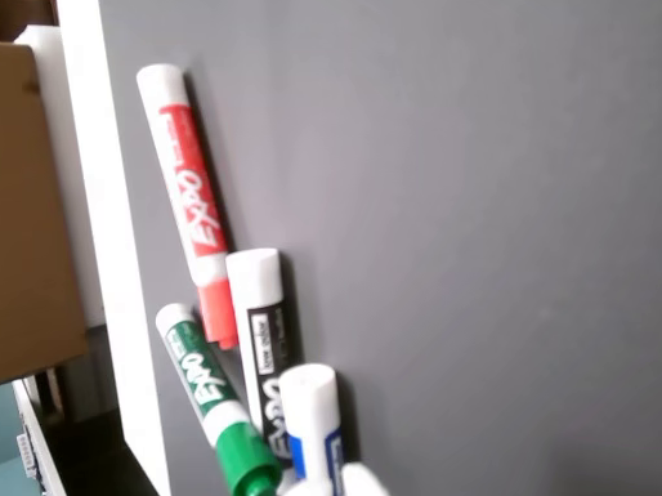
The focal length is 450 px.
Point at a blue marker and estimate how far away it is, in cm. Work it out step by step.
Position in the image: (308, 385)
Endpoints: (294, 465), (343, 460)
Size in pixels = √((343 − 294)² + (465 − 460)²) = 49 px
True size ≈ 1.7 cm
Depth = focal length × true size ÷ size in pixels = 450 × 1.7 ÷ 49 = 15.6 cm
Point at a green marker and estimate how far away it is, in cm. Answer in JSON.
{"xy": [251, 470], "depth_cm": 14.6}
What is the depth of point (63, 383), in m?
2.790
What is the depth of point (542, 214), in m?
0.089
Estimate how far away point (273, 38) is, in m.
0.146
